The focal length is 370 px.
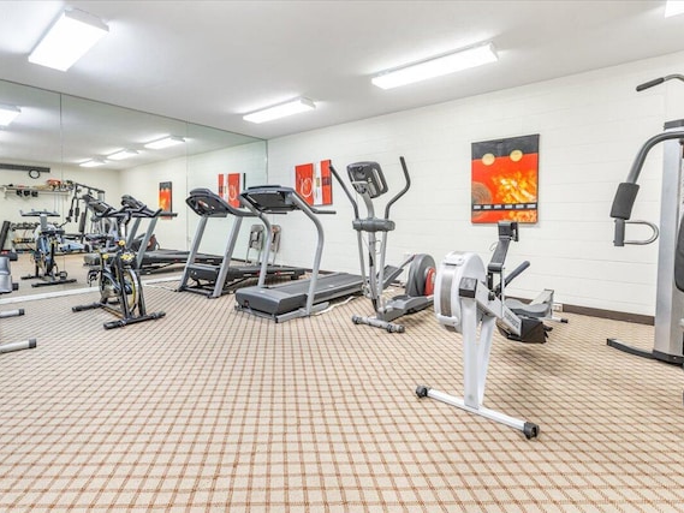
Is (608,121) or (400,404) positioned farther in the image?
(608,121)

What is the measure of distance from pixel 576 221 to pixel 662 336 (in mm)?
1860

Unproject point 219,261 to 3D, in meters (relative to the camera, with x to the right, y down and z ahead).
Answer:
(-2.24, 0.09, 6.79)

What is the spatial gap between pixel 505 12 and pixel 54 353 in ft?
15.3

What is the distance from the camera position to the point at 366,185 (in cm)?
362

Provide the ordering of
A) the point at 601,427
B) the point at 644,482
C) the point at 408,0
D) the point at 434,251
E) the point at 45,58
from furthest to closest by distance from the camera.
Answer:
the point at 434,251, the point at 45,58, the point at 408,0, the point at 601,427, the point at 644,482

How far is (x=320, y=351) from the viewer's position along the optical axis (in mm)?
3182

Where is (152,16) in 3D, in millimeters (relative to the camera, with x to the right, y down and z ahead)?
(-1627, -2058, 3186)

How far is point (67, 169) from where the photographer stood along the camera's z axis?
219 inches

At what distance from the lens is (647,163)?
4.01m

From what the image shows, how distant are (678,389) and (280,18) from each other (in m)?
4.09

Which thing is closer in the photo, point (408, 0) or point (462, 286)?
point (462, 286)

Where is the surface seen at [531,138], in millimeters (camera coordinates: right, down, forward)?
(2377, -1475, 4699)

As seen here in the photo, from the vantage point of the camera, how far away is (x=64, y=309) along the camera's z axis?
4.46 metres

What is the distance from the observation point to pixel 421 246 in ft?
19.2

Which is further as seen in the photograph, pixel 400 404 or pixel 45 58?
pixel 45 58

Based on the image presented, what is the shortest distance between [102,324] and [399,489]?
3570mm

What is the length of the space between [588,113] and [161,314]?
17.6 feet

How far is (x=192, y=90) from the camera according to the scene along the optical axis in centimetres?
505

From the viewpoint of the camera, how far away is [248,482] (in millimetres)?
1546

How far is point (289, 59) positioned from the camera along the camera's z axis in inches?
161

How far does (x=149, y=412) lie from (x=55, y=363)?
1.30 metres

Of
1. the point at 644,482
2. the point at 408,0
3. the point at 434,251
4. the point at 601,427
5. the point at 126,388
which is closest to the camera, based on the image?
the point at 644,482
